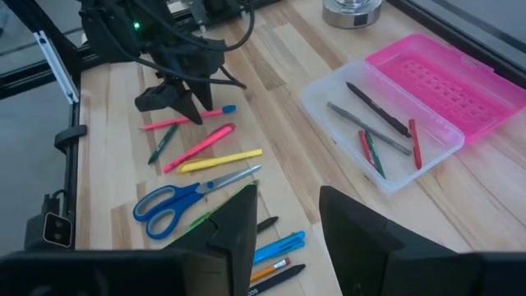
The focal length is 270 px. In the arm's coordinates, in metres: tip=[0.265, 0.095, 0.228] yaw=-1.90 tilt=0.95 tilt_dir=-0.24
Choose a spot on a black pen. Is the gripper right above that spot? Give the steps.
Black pen: pixel (283, 275)
Where the gripper would land: (300, 282)
Gap right in the image ≈ -0.019 m
Gap up in the image ≈ 0.006 m
Image right, in the arm's axes = (cos(yaw), sin(yaw)) = (cos(-1.90), sin(-1.90)) = (-0.323, -0.946)
Image up, in the arm's axes = (-sin(yaw), cos(yaw)) = (0.946, -0.323)
Move = gap right * image right + gap up * image up = -0.019 * (-0.323, -0.946) + 0.006 * (0.946, -0.323) = (0.012, 0.016) m
Target = tip + move = (0.265, 0.095) + (0.012, 0.016) = (0.277, 0.111) m
Distance to move = sqrt(0.012^2 + 0.016^2) = 0.02000 m
Lined up (within 0.02 m)? 0.02000 >= 0.02, so no
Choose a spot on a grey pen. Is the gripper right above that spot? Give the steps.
Grey pen: pixel (334, 108)
Where the gripper would land: (300, 282)
Gap right in the image ≈ 0.077 m
Gap up in the image ≈ 0.263 m
Image right, in the arm's axes = (cos(yaw), sin(yaw)) = (cos(-1.90), sin(-1.90)) = (-0.323, -0.946)
Image up, in the arm's axes = (-sin(yaw), cos(yaw)) = (0.946, -0.323)
Move = gap right * image right + gap up * image up = 0.077 * (-0.323, -0.946) + 0.263 * (0.946, -0.323) = (0.224, -0.158) m
Target = tip + move = (0.265, 0.095) + (0.224, -0.158) = (0.489, -0.063) m
Distance to move = sqrt(0.224^2 + (-0.158)^2) = 0.274 m
Lined up (within 0.02 m)? 0.274 >= 0.02, so no
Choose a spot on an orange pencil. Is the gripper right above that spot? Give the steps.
Orange pencil: pixel (269, 270)
Where the gripper would land: (300, 282)
Gap right in the image ≈ -0.036 m
Gap up in the image ≈ 0.014 m
Image right, in the arm's axes = (cos(yaw), sin(yaw)) = (cos(-1.90), sin(-1.90)) = (-0.323, -0.946)
Image up, in the arm's axes = (-sin(yaw), cos(yaw)) = (0.946, -0.323)
Move = gap right * image right + gap up * image up = -0.036 * (-0.323, -0.946) + 0.014 * (0.946, -0.323) = (0.025, 0.030) m
Target = tip + move = (0.265, 0.095) + (0.025, 0.030) = (0.290, 0.125) m
Distance to move = sqrt(0.025^2 + 0.030^2) = 0.039 m
Lined up (within 0.02 m)? 0.039 >= 0.02, so no
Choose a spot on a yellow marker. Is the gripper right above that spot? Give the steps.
Yellow marker: pixel (196, 164)
Where the gripper would land: (300, 282)
Gap right in the image ≈ -0.151 m
Gap up in the image ≈ 0.169 m
Image right, in the arm's axes = (cos(yaw), sin(yaw)) = (cos(-1.90), sin(-1.90)) = (-0.323, -0.946)
Image up, in the arm's axes = (-sin(yaw), cos(yaw)) = (0.946, -0.323)
Move = gap right * image right + gap up * image up = -0.151 * (-0.323, -0.946) + 0.169 * (0.946, -0.323) = (0.209, 0.088) m
Target = tip + move = (0.265, 0.095) + (0.209, 0.088) = (0.474, 0.183) m
Distance to move = sqrt(0.209^2 + 0.088^2) = 0.227 m
Lined up (within 0.02 m)? 0.227 >= 0.02, so no
